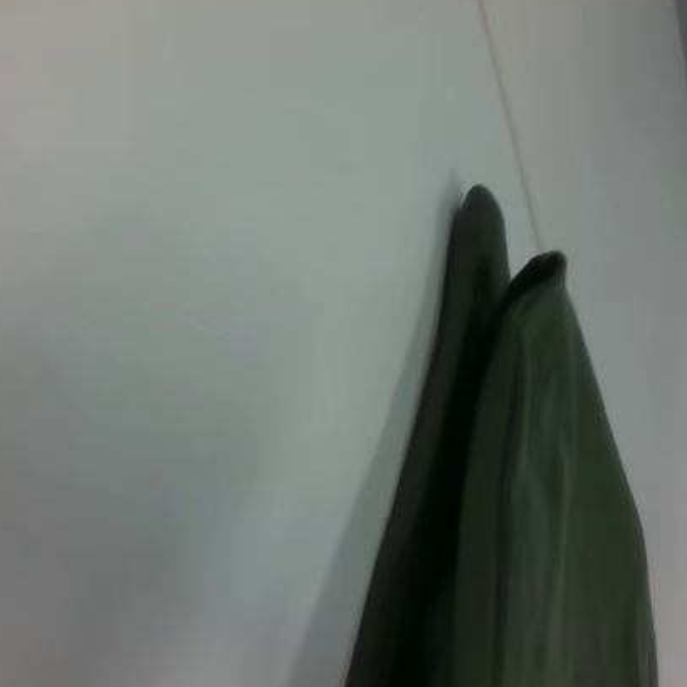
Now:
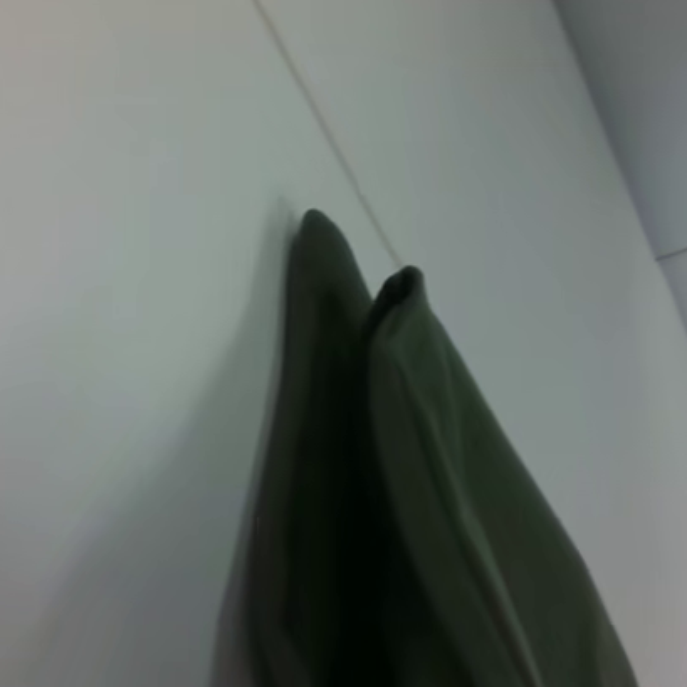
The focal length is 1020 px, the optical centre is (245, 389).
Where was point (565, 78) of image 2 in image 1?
[673, 82]
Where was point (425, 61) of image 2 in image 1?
[578, 57]
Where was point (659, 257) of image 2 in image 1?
out of view
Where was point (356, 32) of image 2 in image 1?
[536, 26]
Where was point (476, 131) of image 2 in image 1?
[604, 128]
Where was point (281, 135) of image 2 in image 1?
[477, 116]
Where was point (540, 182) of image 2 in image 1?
[641, 182]
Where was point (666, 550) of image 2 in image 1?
[679, 537]
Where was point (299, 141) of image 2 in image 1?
[487, 123]
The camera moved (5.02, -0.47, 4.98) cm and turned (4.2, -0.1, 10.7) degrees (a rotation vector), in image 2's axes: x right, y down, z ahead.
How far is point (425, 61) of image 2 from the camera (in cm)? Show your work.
Match in image 1: (578, 57)
Lens distortion: small
Corrected for the turn = (578, 57) rotated by (-4.2, 0.1, -10.7) degrees = (513, 83)
Parallax in x = 513 - 425 = 88 px
Pixels from centre = 513 - 245 = 268 px
Depth = (focal length · move right - pixels from centre · move ahead) / parallax = (1020 · 5.02 - 268 · 4.98) / 88 = (5120.4 - 1334.64) / 88 = 3785.76 / 88 = 43.0 cm
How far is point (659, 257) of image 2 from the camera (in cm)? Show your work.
Match in image 1: out of view, so can't triangulate
Depth ≈ 93.6 cm
